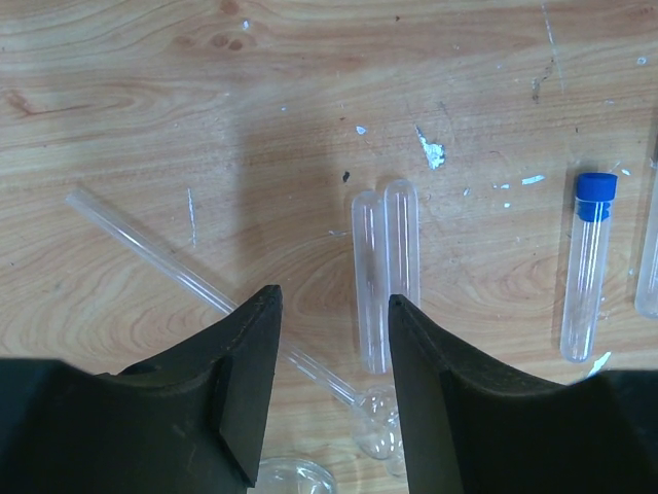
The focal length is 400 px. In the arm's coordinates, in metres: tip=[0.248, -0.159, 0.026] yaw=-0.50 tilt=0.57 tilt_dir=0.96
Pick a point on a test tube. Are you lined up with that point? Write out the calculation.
Test tube: pixel (594, 187)
Going straight down, the gripper lands at: (331, 283)
Gap right in the image ≈ 0.098 m
Gap up in the image ≈ 0.042 m
Image right, in the arm's axes = (cos(yaw), sin(yaw)) = (cos(-0.50), sin(-0.50)) = (0.878, -0.479)
Image up, in the arm's axes = (-sin(yaw), cos(yaw)) = (0.479, 0.878)
Move = gap right × image right + gap up × image up = 0.098 × (0.878, -0.479) + 0.042 × (0.479, 0.878) = (0.106, -0.010) m
New position = tip + move = (0.248, -0.159) + (0.106, -0.010) = (0.354, -0.169) m
Length of the move = √(0.106² + (-0.010)²) = 0.106 m
Lined up (within 0.02 m)? 0.106 ≥ 0.02, so no
